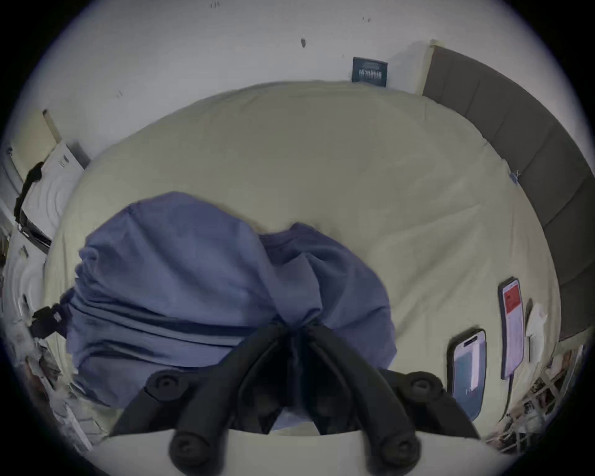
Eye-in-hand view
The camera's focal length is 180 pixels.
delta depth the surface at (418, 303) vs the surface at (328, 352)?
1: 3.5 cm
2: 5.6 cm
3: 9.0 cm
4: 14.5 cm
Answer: 3
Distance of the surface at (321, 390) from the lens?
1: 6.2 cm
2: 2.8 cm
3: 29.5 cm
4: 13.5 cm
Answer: 1
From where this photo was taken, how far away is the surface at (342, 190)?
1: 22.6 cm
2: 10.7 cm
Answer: 1
